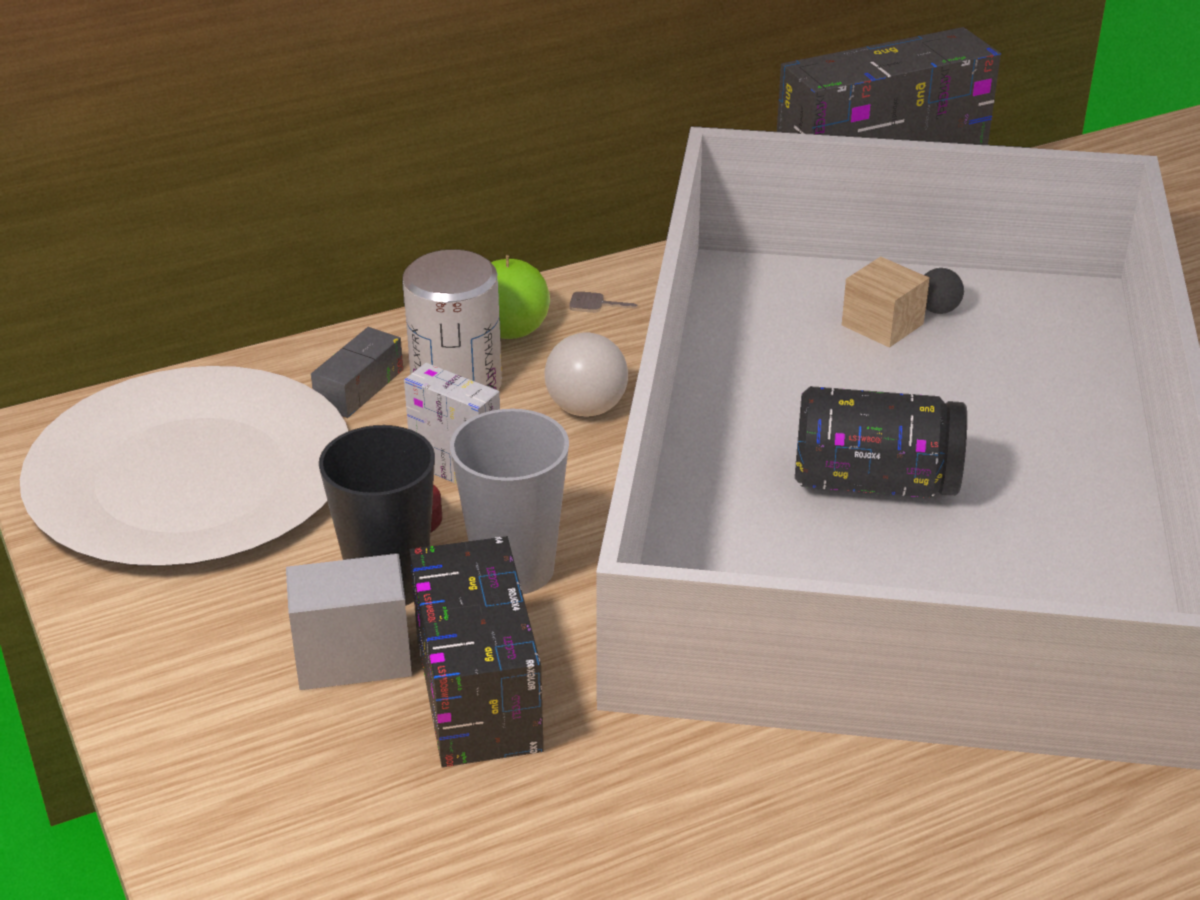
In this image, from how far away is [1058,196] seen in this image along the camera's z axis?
157.2 centimetres

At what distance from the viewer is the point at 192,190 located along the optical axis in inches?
69.65

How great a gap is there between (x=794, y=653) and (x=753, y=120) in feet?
3.350

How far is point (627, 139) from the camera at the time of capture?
6.451ft

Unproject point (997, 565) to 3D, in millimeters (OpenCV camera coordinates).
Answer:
(286, 83, 1303)

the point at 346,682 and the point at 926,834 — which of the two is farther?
the point at 346,682

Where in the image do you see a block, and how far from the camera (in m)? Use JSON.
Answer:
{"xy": [348, 621], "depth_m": 1.177}

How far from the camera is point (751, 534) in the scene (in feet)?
4.366

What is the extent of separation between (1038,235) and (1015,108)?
65.0 cm

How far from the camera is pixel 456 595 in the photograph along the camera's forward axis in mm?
1165

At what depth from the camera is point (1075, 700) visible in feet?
3.704

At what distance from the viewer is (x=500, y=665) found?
111.3 centimetres

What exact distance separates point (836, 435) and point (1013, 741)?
0.895 ft

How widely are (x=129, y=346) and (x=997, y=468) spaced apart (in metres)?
0.906

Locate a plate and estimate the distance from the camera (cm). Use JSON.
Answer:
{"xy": [181, 465], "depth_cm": 139.6}

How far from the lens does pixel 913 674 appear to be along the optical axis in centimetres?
113.5

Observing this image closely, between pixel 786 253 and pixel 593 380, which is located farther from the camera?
pixel 786 253

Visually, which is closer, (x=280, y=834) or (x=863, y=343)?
(x=280, y=834)

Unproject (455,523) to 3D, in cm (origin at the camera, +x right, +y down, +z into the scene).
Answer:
(-10.7, 5.5, 134.6)
